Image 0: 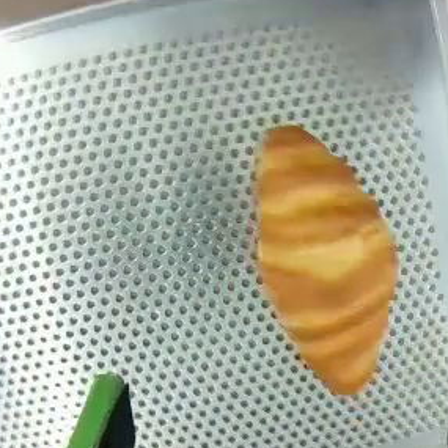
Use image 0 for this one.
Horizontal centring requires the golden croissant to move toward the left.
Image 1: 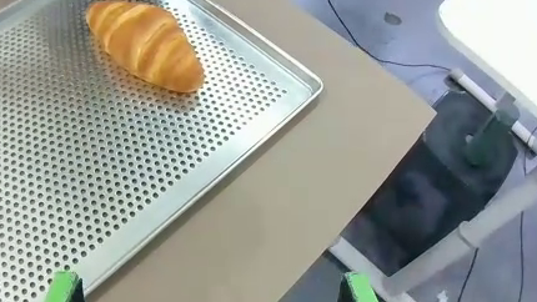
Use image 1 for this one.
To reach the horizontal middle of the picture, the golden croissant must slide right.
